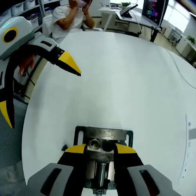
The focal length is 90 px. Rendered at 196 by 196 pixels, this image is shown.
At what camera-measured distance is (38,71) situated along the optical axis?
123.1cm

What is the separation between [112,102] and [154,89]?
0.155 metres

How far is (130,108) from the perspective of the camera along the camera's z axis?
21.1cm

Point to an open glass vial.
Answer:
[95, 144]

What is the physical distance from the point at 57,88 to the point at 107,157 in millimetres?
218

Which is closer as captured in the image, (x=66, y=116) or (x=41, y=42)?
(x=41, y=42)

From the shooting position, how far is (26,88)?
104.5cm

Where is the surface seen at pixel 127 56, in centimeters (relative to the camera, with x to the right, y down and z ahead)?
(11.2, -16.3, 29.6)

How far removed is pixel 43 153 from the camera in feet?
0.518

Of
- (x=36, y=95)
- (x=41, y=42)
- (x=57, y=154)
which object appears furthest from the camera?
(x=36, y=95)

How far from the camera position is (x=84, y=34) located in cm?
38.0

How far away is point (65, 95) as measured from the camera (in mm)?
225

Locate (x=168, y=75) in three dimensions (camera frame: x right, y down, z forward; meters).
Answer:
(0.296, -0.103, 0.271)

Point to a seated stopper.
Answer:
(107,145)

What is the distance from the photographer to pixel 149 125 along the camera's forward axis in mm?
192

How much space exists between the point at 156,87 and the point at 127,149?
0.251 meters

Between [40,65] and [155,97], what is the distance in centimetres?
176.3

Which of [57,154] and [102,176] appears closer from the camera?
[102,176]

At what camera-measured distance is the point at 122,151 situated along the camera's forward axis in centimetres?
7.7
